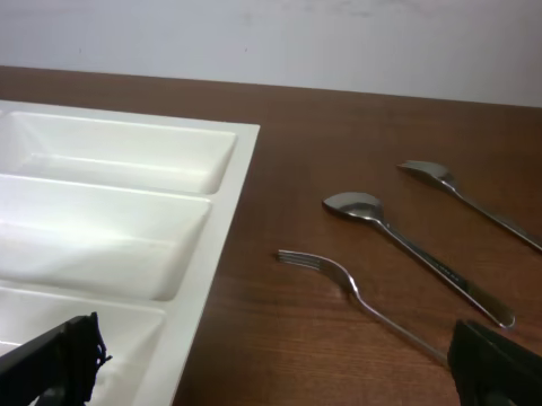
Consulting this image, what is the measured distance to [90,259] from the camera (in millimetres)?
303

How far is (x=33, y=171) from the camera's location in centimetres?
38.4

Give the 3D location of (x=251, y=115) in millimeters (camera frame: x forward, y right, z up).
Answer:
(511, -27, 122)

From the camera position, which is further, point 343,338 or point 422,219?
point 422,219

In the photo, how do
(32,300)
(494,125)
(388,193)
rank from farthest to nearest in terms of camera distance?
(494,125) → (388,193) → (32,300)

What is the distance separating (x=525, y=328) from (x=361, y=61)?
0.426 m

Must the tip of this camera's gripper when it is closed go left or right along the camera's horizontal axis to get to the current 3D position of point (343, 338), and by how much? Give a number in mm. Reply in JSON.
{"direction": "right", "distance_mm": 51}

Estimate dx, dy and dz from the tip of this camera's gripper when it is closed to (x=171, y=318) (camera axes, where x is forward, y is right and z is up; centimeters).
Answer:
(11.6, -5.7, -3.2)

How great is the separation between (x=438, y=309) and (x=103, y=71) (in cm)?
59.7

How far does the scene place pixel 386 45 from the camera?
539 millimetres

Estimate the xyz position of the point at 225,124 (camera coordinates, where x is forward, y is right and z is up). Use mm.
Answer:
(381, -47, 81)

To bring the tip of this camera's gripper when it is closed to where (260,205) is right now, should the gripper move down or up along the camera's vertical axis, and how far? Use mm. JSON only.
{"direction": "up", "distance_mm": 32}

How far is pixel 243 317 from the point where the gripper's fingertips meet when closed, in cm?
18.2

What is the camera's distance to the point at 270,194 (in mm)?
379

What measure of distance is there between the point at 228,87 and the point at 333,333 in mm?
439

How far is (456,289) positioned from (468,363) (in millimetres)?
233

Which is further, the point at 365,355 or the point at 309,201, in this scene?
the point at 309,201

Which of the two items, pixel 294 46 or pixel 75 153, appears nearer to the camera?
pixel 75 153

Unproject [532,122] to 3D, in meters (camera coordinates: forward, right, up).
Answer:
(0.531, 0.384, 0.119)

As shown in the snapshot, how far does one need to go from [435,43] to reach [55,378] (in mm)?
601

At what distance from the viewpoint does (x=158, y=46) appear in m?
0.568

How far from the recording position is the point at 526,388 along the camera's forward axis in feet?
0.218

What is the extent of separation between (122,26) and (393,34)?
1.330 feet

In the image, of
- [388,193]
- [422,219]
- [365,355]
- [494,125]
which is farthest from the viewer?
[494,125]

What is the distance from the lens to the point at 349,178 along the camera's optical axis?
0.405 metres

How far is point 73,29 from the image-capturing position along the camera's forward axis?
56.0 cm

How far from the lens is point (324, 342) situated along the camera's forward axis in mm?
256
